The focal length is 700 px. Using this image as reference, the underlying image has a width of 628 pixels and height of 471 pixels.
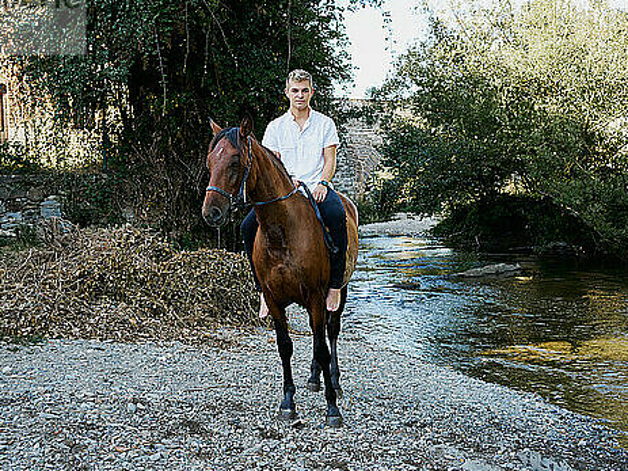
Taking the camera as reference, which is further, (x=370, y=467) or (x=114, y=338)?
(x=114, y=338)

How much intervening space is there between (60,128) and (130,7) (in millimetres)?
2895

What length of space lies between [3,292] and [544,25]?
1624 cm

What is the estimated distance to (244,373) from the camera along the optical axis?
23.8 ft

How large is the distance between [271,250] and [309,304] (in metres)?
0.54

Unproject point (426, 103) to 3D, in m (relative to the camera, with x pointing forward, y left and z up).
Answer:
(22.61, -3.59, 4.21)

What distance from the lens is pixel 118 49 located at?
11881 millimetres

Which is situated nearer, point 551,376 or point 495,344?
point 551,376

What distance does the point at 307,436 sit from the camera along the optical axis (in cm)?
545

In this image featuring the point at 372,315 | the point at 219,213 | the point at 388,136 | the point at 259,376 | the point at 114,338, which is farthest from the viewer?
the point at 388,136

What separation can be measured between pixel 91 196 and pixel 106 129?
1.34 meters

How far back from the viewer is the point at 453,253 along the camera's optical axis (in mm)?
22210

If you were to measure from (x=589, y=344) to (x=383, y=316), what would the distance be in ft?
11.3

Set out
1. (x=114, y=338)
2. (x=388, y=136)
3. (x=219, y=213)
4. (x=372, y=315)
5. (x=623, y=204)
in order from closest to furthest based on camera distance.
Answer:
1. (x=219, y=213)
2. (x=114, y=338)
3. (x=372, y=315)
4. (x=623, y=204)
5. (x=388, y=136)

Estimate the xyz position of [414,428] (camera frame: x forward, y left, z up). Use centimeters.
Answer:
(574, -81, -156)

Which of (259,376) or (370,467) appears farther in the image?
(259,376)

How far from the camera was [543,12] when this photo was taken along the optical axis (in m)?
19.5

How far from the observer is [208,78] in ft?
42.1

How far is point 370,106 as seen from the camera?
22.9 metres

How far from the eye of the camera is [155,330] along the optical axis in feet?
29.5

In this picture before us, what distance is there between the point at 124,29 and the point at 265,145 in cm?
691

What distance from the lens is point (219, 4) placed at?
39.9ft

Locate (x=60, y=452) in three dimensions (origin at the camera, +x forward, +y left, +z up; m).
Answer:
(4.90, 1.78, -1.52)
